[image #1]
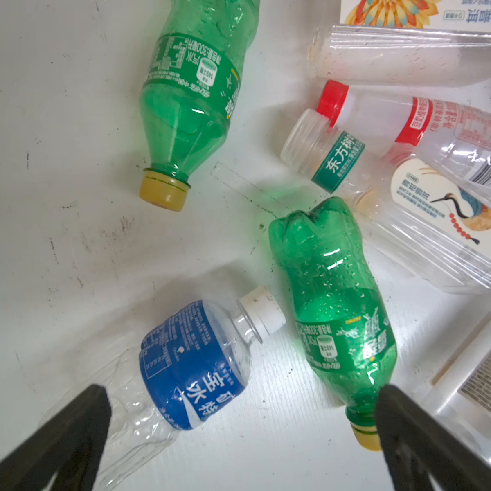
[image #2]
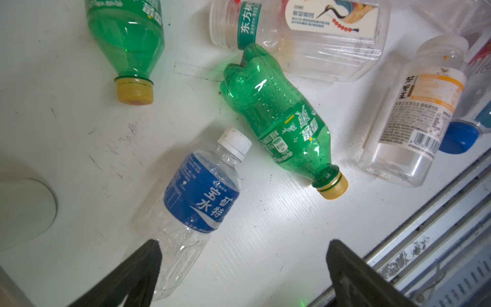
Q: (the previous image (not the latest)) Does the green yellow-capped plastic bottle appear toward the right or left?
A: Right.
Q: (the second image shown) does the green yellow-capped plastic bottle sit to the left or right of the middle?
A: Left.
